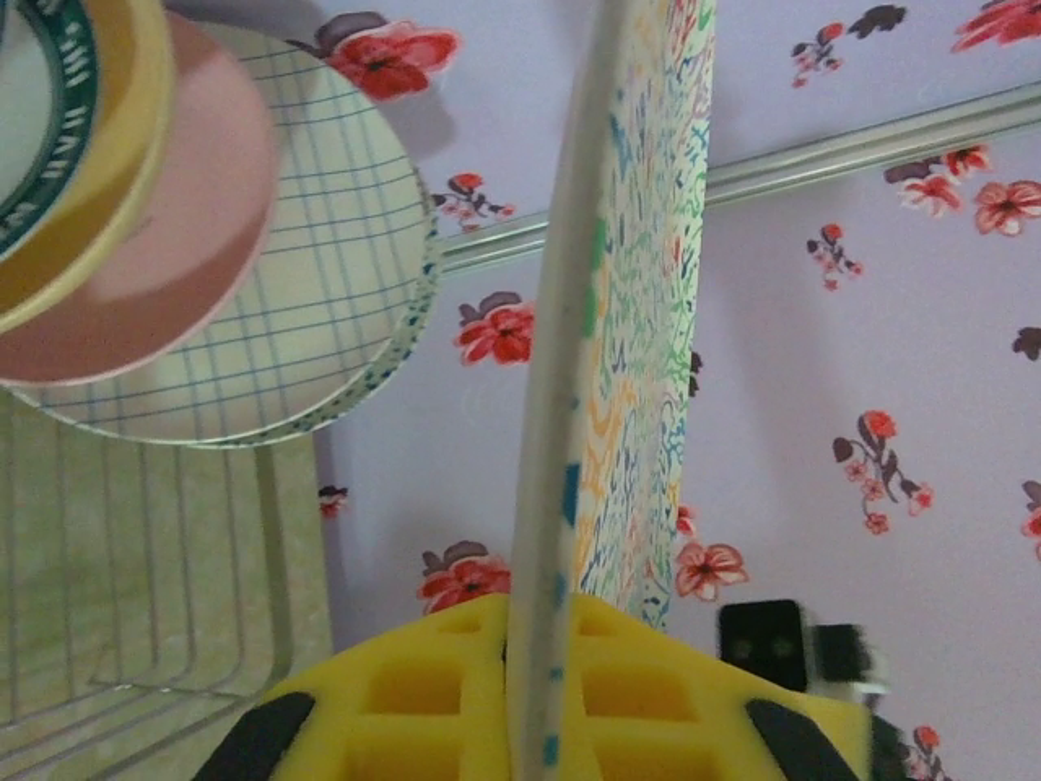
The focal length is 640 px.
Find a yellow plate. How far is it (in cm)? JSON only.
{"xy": [100, 212], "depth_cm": 22.9}
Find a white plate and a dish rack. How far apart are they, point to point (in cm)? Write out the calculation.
White plate: pixel (327, 300), depth ≈ 37.1 cm
Dish rack: pixel (165, 573), depth ≈ 44.7 cm
Offset across the image ≈ 22.9 cm
Depth offset = 44.7 − 37.1 = 7.6 cm
Distance = √(offset across the image² + depth offset²) = √(22.9² + 7.6²) = 24.1 cm
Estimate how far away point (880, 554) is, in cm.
59.4
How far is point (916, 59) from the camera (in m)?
0.543
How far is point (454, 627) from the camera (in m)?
0.079
